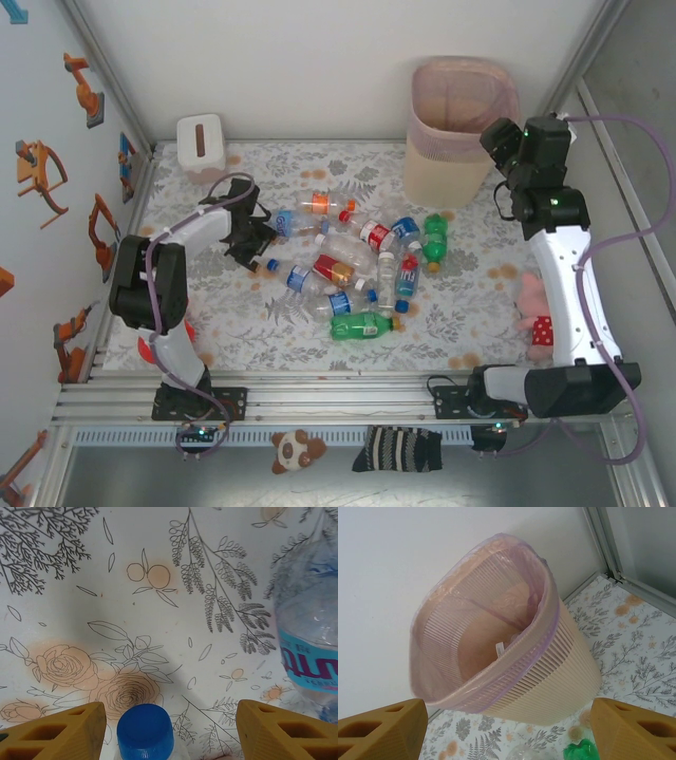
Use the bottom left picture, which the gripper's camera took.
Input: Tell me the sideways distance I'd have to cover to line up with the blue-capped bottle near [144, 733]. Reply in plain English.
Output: I'd say 1.3cm left.
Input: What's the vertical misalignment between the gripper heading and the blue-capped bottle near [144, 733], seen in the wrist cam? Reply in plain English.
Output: The blue-capped bottle near [144, 733] is 1.9cm down.
